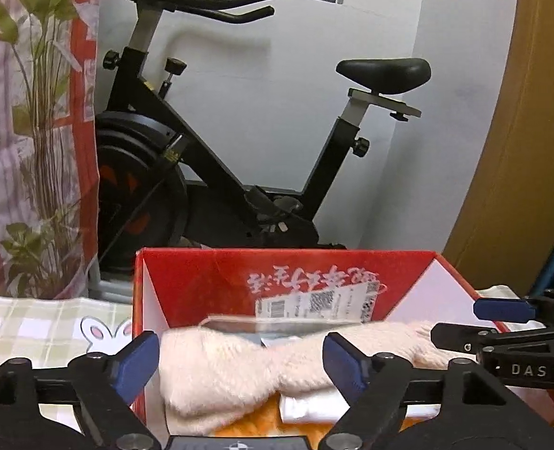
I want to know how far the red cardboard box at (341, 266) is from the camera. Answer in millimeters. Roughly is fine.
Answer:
329 mm.
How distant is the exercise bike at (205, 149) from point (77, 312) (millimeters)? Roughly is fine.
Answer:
652 mm.
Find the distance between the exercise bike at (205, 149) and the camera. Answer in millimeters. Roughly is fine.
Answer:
924 mm.
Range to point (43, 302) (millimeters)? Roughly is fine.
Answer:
350 mm.
